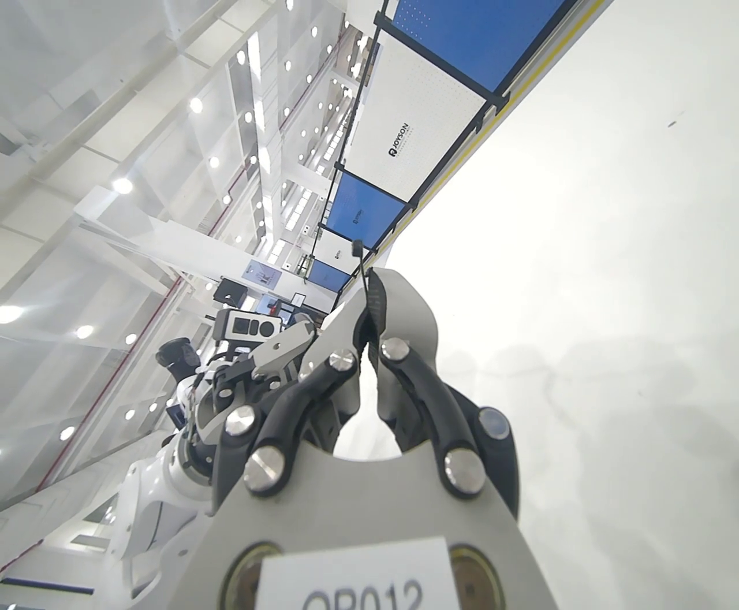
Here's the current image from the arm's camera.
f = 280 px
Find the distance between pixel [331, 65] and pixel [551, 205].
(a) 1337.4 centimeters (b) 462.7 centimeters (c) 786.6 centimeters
c
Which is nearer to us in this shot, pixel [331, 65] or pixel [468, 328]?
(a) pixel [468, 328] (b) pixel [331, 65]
a
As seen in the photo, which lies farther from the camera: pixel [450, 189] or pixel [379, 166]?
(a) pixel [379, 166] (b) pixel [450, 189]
a
